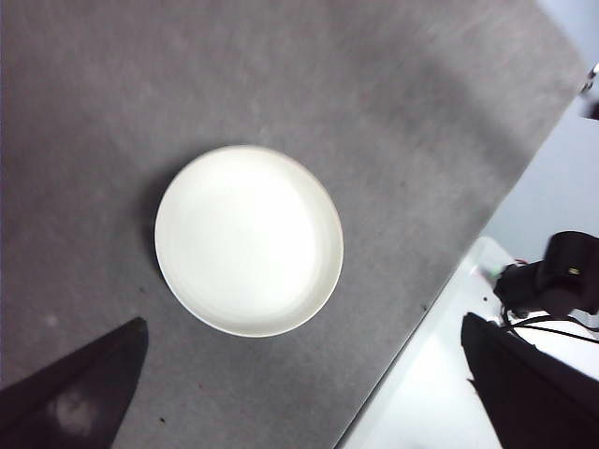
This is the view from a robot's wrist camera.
Does the white plate measure less than 12 cm from side to side? Write 1 for yes and 0 for no. Answer: 0
